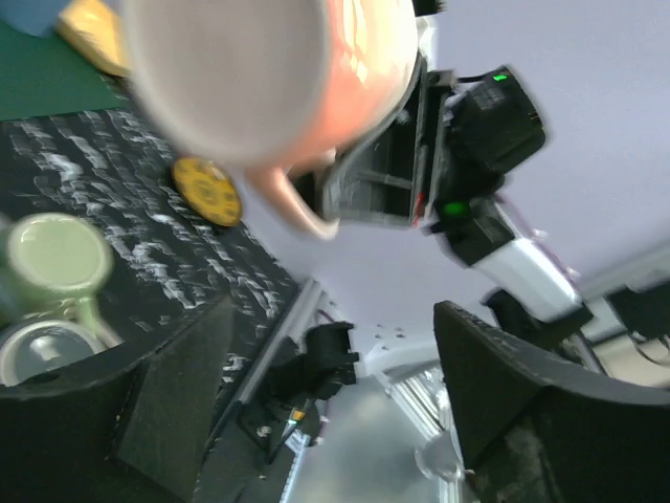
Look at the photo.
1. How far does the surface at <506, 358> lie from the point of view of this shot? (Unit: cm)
8.9
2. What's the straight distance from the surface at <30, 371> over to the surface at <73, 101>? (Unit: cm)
45.1
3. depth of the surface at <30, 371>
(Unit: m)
0.288
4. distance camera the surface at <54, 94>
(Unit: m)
0.557
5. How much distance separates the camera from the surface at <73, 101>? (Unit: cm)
58.0
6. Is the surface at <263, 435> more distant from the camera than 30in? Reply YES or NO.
NO
